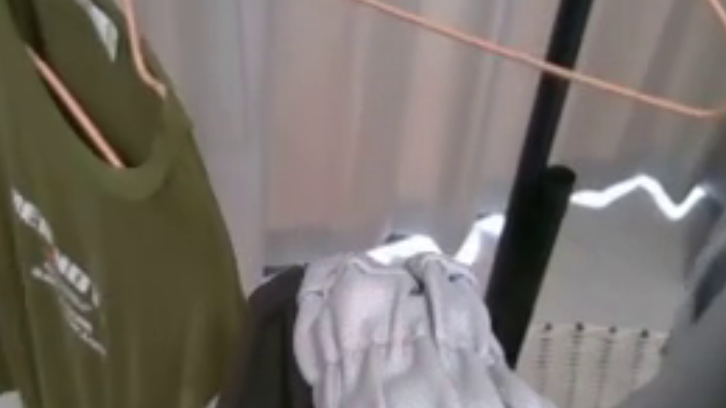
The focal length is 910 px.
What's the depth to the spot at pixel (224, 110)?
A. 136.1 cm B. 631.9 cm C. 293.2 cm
A
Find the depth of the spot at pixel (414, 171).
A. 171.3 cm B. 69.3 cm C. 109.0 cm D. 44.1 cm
A
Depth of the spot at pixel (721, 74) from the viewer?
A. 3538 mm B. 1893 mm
B
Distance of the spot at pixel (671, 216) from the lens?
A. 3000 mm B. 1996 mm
B
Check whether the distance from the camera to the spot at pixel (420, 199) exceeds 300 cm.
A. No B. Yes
A
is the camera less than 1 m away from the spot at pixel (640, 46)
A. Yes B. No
B
